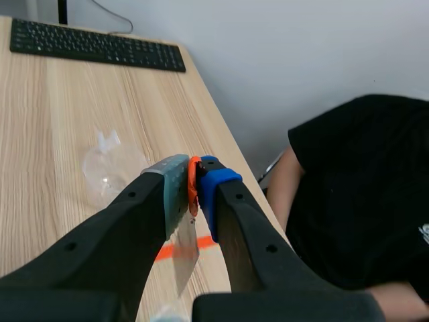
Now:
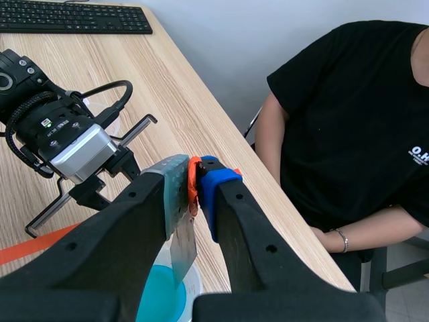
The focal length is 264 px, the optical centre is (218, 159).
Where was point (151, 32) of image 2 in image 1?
[184, 71]
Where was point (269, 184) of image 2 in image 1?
hidden
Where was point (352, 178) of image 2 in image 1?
[360, 246]
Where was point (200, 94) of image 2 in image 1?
[222, 139]
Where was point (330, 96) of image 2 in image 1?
[349, 162]
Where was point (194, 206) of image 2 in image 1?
on the gripper
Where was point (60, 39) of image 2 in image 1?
[99, 68]
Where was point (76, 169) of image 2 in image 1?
hidden
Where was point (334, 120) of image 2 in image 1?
[349, 186]
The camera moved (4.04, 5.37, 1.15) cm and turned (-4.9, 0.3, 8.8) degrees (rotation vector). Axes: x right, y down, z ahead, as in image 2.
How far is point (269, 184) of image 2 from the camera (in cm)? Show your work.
Match in image 1: hidden, so can't triangulate
Estimated depth ≈ 53.7 cm
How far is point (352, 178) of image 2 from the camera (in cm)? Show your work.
Match in image 1: (360, 246)
Lens distortion: small
Without the rotation = (360, 246) rotated by (4.9, -0.3, -8.8) degrees = (365, 200)
Shift in y = 200 - 178 = 22 px
Pixels from centre = 200 - 159 = 41 px
Depth = (focal length * move down - pixels from centre * move ahead) / shift = (264 * 5.37 - 41 * 1.15) / 22 = (1417.68 - 47.15) / 22 = 1370.53 / 22 = 62.3 cm
